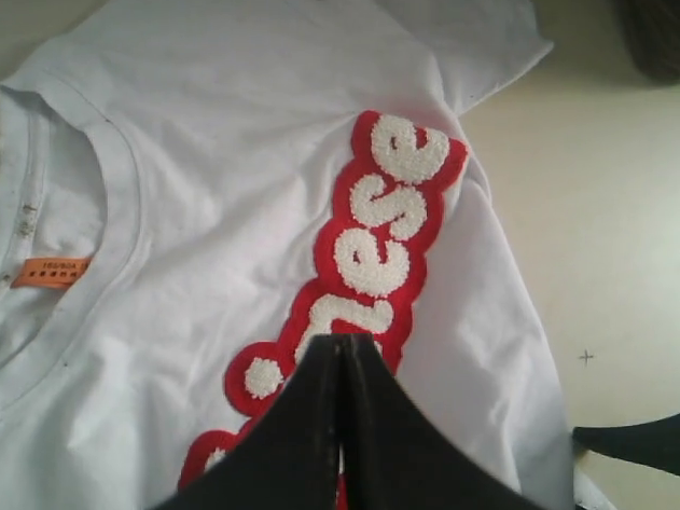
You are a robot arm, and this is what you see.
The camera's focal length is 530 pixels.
So how far away from us is the spot at (405, 376) in this picture? approximately 29.1cm
How much is the distance from the spot at (106, 88) to the spot at (344, 155)? approximately 14.1cm
how far apart the spot at (460, 319) and the spot at (375, 238) approximately 6.6cm
Distance from the spot at (405, 376) to the spot at (203, 138)? approximately 17.6cm
From the camera, how far is the spot at (460, 319)? approximately 30.1cm
Quick one: depth of the spot at (375, 238)? approximately 30.2cm
